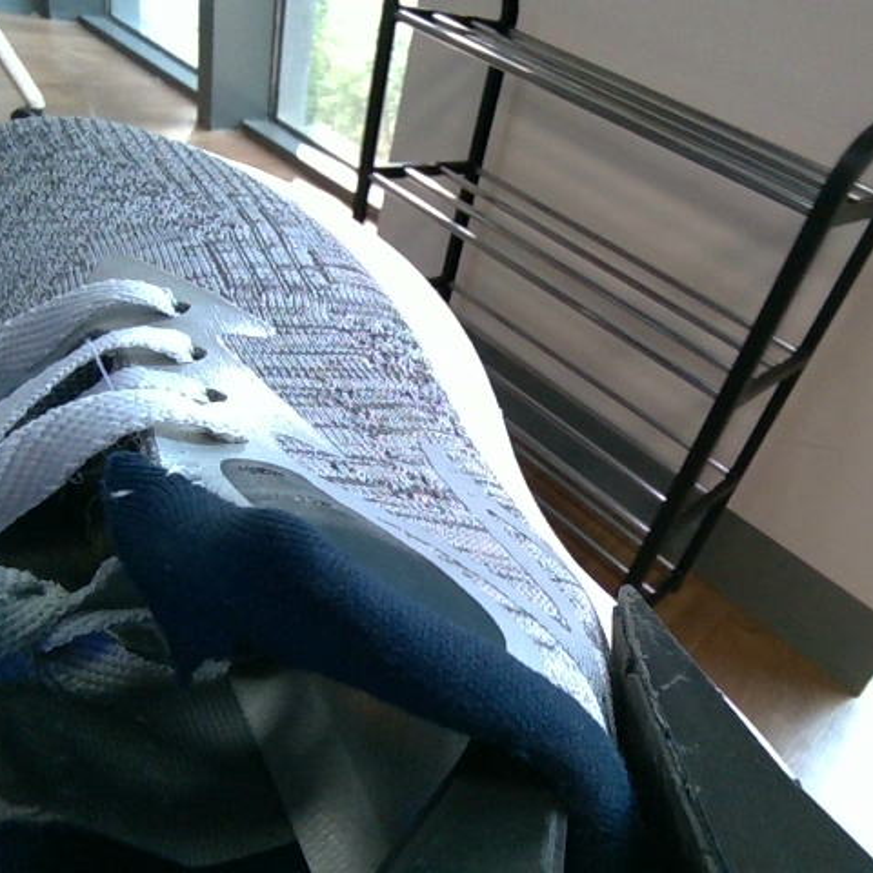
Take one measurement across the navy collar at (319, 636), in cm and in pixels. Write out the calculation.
Actual size ≈ 5.6 cm
Endpoints: (113, 538), (631, 784)
Size in pixels = √((631 - 113)² + (784 - 538)²) = 573 px
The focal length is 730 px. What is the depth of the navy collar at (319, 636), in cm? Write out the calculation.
Depth = focal length × actual size / size in pixels = 730 × 5.6 / 573 = 7.1 cm
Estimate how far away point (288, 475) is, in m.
0.090
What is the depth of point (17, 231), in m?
0.145
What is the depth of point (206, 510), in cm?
7.2
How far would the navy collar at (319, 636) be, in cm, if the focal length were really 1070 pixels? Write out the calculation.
Depth = focal length × actual size / size in pixels = 1070 × 5.6 / 573 = 10.5 cm
